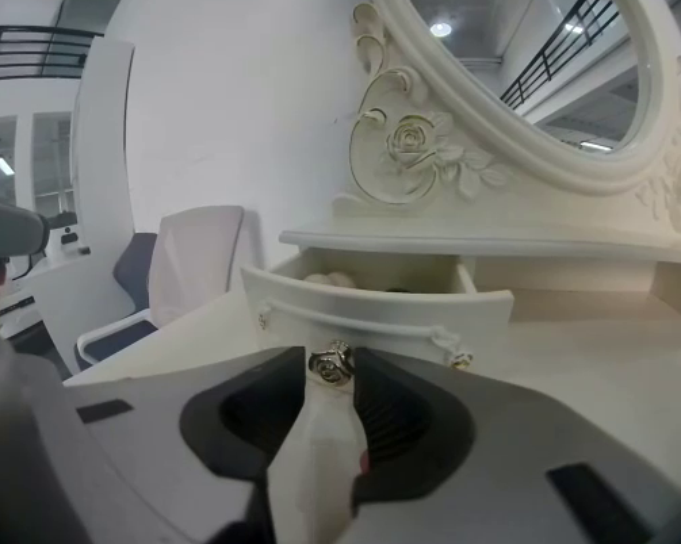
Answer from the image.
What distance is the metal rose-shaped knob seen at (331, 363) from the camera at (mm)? The depth is 109 millimetres.
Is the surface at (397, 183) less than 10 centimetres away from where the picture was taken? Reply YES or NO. NO
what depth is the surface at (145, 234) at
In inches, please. I'd estimate 25.3 inches.
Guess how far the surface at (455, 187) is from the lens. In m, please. 0.222 metres or so.
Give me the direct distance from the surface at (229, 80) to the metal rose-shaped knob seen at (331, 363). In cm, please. Roughly 58.2 centimetres.
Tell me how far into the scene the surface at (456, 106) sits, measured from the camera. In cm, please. The surface at (456, 106) sits about 17.5 centimetres away.
